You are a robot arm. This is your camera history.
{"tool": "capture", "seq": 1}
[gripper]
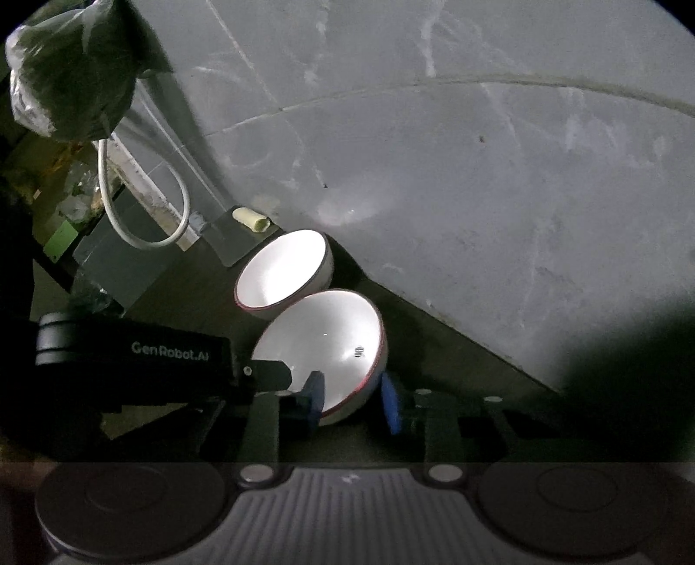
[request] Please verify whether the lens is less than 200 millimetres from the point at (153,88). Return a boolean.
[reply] False
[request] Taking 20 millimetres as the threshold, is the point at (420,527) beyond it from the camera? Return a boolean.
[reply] True
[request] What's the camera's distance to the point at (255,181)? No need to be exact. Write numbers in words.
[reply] Three hundred fifteen millimetres.
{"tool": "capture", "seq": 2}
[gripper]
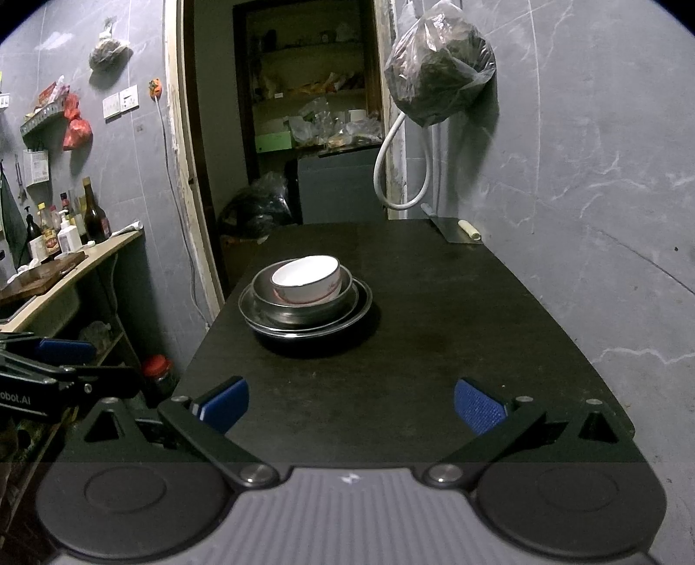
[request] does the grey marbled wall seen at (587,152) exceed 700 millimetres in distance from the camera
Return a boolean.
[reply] False
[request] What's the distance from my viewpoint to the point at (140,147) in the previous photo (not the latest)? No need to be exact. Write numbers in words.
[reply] Five hundred sixty-one millimetres.
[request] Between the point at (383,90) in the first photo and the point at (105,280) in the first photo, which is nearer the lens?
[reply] The point at (383,90) in the first photo.
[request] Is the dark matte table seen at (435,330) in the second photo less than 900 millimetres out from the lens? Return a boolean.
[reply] True
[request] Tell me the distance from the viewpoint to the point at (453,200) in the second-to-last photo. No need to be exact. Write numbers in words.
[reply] One hundred fourteen millimetres.
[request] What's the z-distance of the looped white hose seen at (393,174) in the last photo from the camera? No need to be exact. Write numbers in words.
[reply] One thousand twenty-nine millimetres.
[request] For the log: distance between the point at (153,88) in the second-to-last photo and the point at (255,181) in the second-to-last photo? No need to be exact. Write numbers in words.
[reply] Two hundred seventy-four millimetres.
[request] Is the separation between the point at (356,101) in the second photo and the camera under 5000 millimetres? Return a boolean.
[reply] True
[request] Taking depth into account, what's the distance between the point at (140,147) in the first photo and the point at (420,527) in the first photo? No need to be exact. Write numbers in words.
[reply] Eight hundred seven millimetres.
